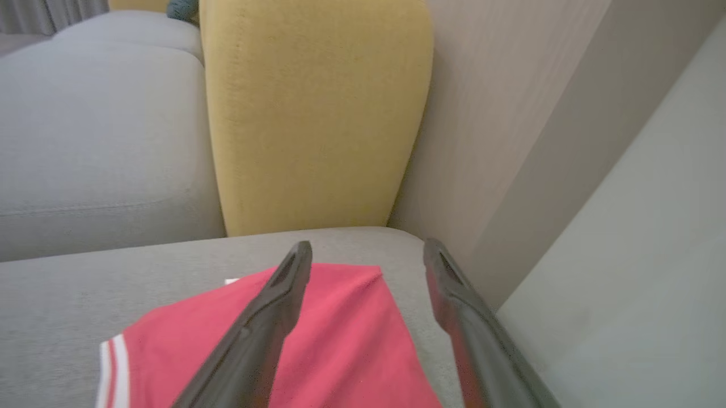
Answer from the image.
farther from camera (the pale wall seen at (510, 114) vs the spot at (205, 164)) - The spot at (205, 164)
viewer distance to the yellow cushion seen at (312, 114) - 357 mm
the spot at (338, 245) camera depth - 377 mm
